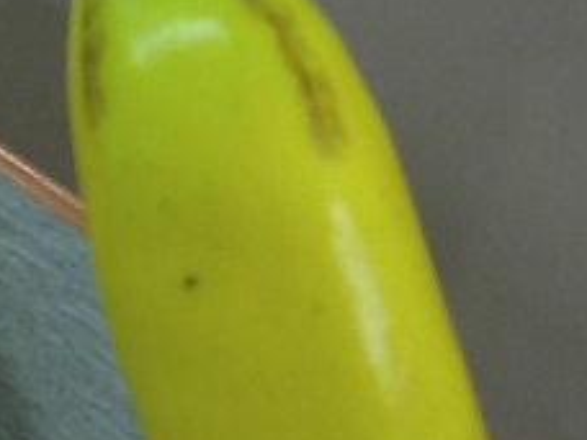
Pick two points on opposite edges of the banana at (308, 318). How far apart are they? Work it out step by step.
Actual size ≈ 3.8 cm
Edges: (125, 370), (435, 283)
Size in the image = √((435 − 125)² + (370 − 283)²) = 322 px
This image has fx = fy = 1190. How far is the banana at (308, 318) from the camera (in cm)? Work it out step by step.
Distance from the camera = focal length × actual size / size in the image = 1190 × 3.8 / 322 = 14.0 cm
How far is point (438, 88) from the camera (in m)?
0.251
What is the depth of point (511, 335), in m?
0.246
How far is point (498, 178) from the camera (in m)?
0.247
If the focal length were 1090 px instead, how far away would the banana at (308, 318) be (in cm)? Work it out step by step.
Distance from the camera = focal length × actual size / size in the image = 1090 × 3.8 / 322 = 12.9 cm
